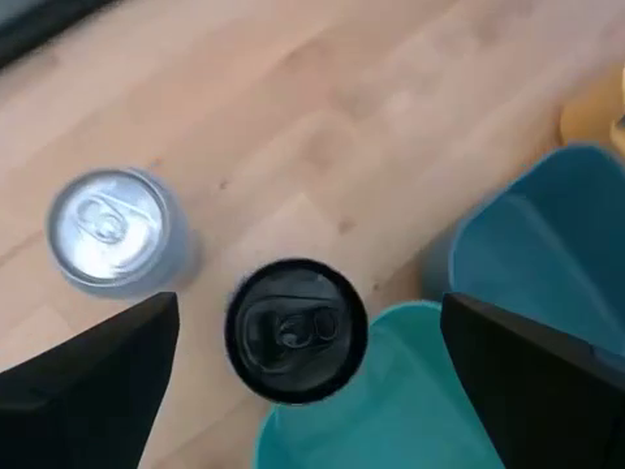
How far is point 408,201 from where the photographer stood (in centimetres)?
34.2

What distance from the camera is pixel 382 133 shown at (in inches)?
13.63

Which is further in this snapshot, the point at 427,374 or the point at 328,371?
the point at 427,374

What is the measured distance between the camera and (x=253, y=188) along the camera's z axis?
0.320 metres

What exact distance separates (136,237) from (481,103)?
0.307m

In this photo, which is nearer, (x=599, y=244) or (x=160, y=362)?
(x=160, y=362)

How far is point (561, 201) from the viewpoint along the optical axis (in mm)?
331

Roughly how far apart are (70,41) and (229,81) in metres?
0.125

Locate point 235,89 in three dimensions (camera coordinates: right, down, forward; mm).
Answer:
(-61, -114, 329)

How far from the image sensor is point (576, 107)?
0.353 m

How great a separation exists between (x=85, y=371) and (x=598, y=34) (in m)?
0.487

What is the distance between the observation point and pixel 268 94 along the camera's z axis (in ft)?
1.093

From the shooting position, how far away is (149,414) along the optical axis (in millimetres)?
85

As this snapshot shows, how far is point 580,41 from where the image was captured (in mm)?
394

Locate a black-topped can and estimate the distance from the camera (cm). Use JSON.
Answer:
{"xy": [296, 330], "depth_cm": 16.1}

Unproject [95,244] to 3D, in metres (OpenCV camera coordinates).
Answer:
(-0.098, 0.004, 0.182)

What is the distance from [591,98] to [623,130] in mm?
77

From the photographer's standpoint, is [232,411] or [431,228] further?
[431,228]
